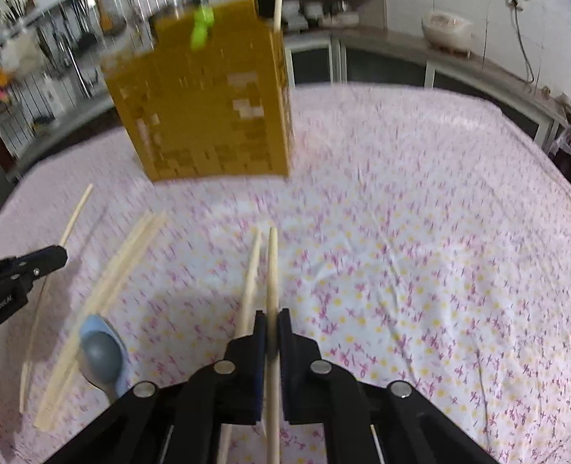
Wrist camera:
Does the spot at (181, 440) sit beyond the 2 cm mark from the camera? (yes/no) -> yes
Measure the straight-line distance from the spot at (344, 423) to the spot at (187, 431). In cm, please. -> 3.8 cm
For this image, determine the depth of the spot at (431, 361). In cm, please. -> 12.1 cm
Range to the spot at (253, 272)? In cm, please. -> 17.1 cm
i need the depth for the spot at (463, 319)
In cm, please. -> 13.4 cm
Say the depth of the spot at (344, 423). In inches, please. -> 2.0 in
